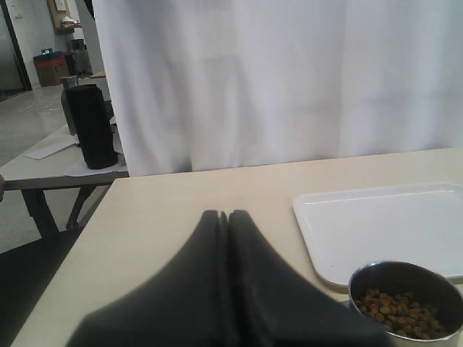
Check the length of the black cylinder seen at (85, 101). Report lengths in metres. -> That's around 0.199 m.
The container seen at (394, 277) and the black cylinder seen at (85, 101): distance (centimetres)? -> They're about 71.8 cm apart.
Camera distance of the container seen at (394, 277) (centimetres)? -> The camera is 35.5 cm from the container seen at (394, 277).
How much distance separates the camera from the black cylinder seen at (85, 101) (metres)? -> Close to 0.817 m.
